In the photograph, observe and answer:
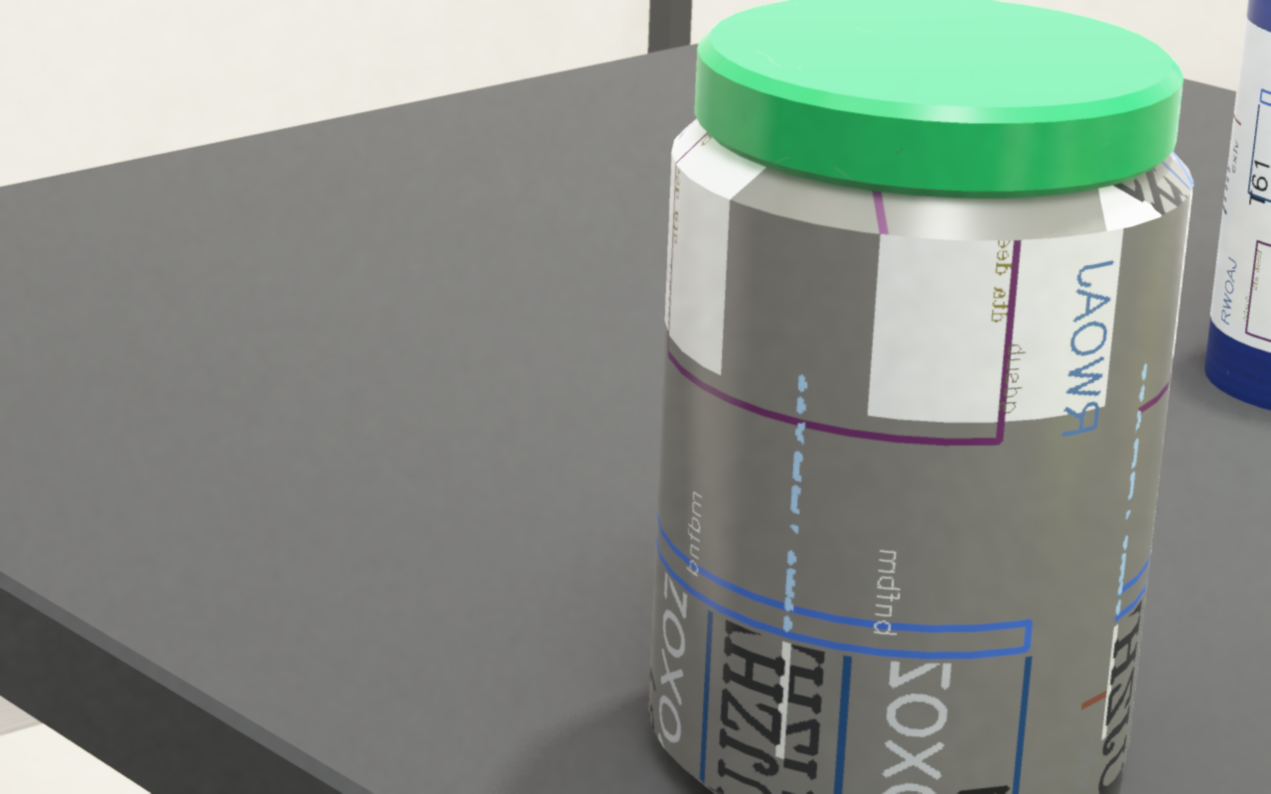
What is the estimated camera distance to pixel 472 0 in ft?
10.85

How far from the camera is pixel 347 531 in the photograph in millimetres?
590

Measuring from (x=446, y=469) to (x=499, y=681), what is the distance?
10.5 cm

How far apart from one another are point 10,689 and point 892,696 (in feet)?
0.68

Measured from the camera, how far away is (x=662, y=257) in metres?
0.77

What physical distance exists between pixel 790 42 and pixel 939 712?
0.12 metres

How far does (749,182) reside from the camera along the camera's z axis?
0.44 m

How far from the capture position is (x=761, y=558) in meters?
0.46

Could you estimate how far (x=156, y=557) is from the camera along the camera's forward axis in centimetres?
57.5

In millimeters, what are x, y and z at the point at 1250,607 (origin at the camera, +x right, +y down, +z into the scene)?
(128, 44, 571)

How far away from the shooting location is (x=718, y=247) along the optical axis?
0.45 m

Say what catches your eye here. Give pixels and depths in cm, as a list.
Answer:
- jar (914, 397): 43.7 cm

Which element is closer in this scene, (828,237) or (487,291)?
(828,237)

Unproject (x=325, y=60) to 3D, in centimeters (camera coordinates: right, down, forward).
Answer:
(-36.4, -39.5, 320.5)

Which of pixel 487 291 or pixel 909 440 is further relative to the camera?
pixel 487 291

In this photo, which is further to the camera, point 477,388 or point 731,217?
point 477,388

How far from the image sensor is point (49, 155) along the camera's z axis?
3.02 metres

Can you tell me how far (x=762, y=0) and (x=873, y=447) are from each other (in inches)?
125.90
